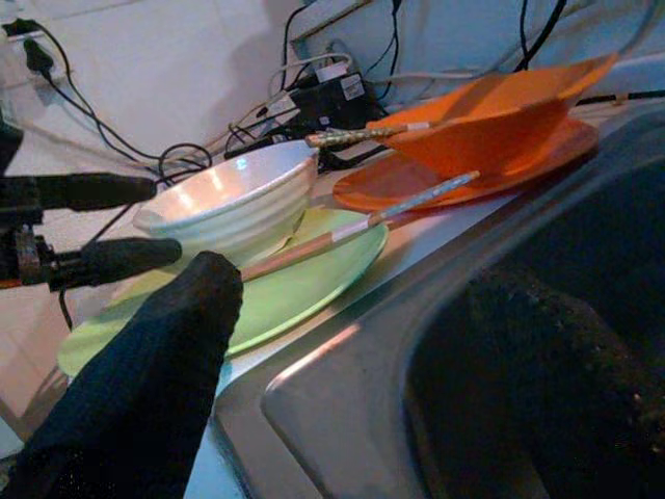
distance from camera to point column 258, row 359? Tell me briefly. In this image, the depth of point column 258, row 359 is roughly 215 millimeters.
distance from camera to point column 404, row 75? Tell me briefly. In this image, the depth of point column 404, row 75 is roughly 629 millimeters.
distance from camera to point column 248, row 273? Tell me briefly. In this image, the depth of point column 248, row 273 is roughly 296 millimeters.
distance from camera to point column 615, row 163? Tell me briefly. In this image, the depth of point column 615, row 163 is roughly 304 millimeters.
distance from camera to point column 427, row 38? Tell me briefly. In this image, the depth of point column 427, row 38 is roughly 562 millimeters.
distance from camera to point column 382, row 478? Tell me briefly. In this image, the depth of point column 382, row 478 is roughly 135 millimeters.
